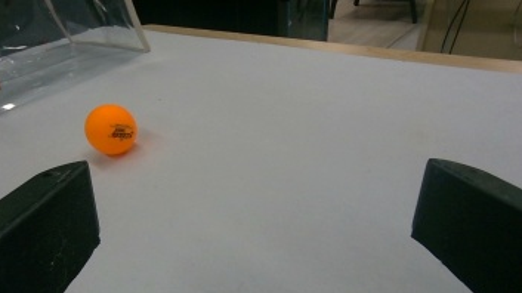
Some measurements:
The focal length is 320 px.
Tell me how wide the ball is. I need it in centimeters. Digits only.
4.0
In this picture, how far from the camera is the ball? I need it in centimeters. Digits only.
24.7
